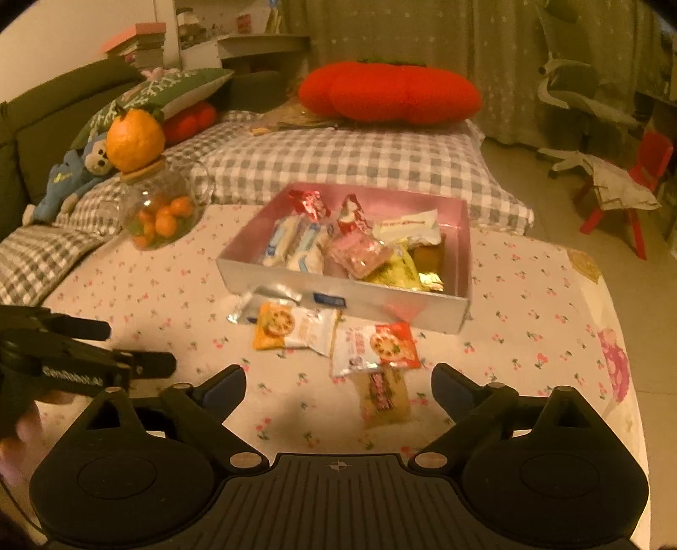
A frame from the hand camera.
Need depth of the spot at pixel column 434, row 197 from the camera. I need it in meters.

0.398 meters

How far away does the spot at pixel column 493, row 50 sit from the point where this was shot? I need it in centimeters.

129.8 centimeters

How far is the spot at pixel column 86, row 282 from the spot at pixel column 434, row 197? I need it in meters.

0.552 meters

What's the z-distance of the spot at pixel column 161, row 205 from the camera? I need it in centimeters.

43.0 centimeters

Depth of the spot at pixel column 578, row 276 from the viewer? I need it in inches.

13.0 inches

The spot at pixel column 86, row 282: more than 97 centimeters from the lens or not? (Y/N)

N

